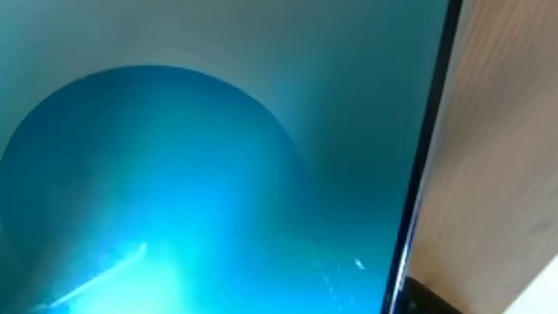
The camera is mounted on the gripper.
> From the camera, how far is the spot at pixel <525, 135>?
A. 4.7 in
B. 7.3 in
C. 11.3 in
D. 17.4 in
D
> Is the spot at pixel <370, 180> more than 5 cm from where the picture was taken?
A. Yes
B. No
A
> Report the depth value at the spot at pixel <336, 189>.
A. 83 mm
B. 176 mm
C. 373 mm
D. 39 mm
A
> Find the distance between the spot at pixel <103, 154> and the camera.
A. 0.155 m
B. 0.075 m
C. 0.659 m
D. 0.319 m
B
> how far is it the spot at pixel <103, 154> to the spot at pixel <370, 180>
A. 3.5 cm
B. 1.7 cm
A
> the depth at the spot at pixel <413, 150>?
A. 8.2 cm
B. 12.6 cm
A
